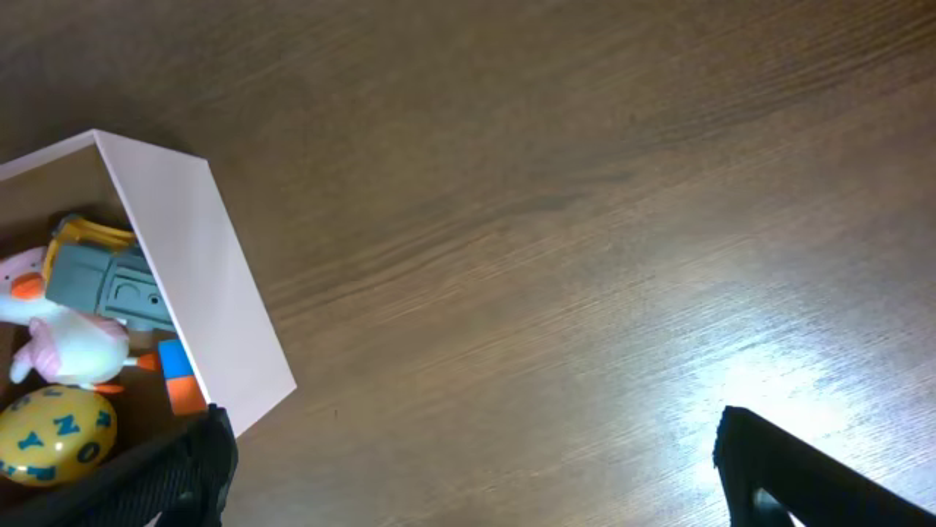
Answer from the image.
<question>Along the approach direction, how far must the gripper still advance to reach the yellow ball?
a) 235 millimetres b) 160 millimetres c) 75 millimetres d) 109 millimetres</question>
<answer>b) 160 millimetres</answer>
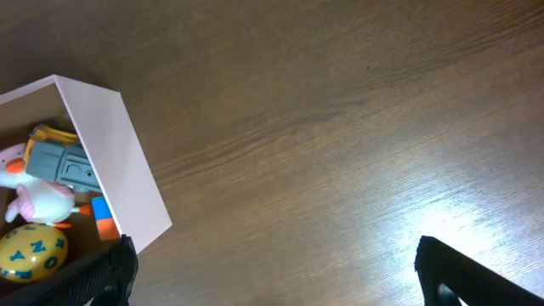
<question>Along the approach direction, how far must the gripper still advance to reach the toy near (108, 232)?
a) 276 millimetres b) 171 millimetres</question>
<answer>b) 171 millimetres</answer>
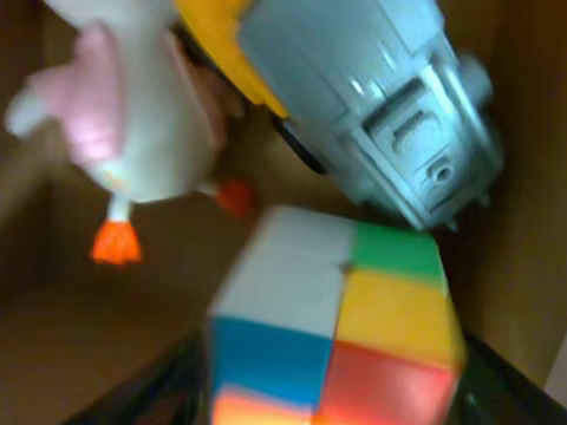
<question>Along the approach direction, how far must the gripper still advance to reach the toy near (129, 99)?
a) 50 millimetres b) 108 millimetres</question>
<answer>a) 50 millimetres</answer>
